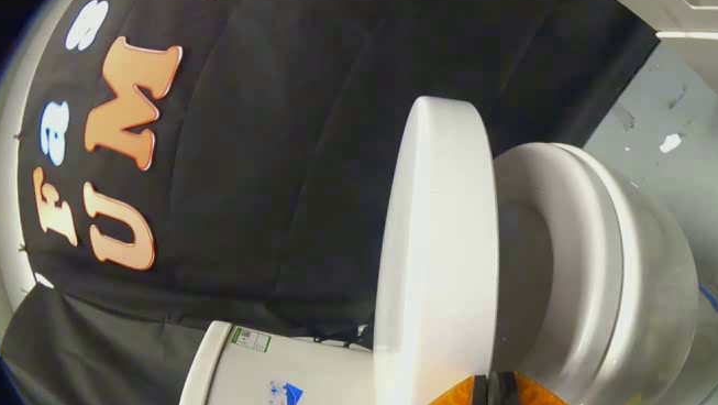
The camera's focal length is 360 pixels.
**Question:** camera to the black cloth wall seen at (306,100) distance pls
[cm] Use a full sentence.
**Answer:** The camera's distance to the black cloth wall seen at (306,100) comes out to 87.2 cm.

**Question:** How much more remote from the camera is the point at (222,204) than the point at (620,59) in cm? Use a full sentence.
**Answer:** Compared with the point at (620,59), the point at (222,204) is farther from the lens by 29.6 cm.

